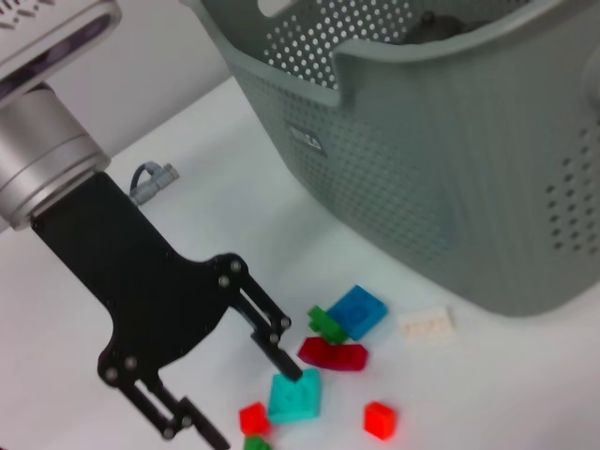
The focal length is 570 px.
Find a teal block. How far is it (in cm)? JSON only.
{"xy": [294, 395], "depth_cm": 35.8}
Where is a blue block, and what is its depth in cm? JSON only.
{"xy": [357, 310], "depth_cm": 38.7}
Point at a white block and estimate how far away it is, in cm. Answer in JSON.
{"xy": [426, 324], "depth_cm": 35.7}
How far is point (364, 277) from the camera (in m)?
0.420
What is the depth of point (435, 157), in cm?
26.4
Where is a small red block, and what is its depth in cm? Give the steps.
Position in the image: (379, 418)
Edges: (365, 413), (395, 428)
Size in pixels = sqrt((395 - 365)^2 + (428 - 413)^2) = 34 px
Actual size: about 1.8 cm
Distance = focal length * actual size / size in pixels = 570 * 1.8 / 34 = 30.2 cm
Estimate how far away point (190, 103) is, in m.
0.816
